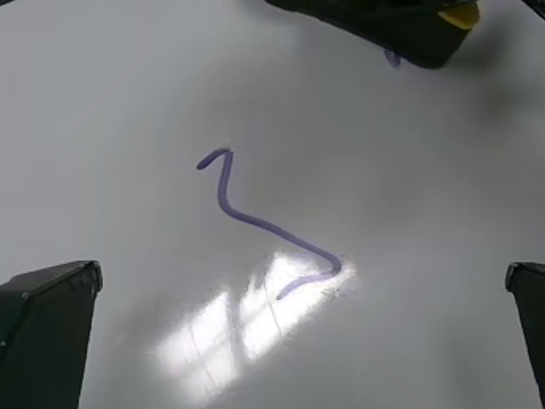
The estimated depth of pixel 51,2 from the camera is 7.7 inches.
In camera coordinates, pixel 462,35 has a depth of 7.3 inches.
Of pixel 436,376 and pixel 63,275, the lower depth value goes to pixel 63,275.
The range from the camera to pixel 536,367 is 3.8 inches.
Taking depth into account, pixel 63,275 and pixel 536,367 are 2.9 inches apart.
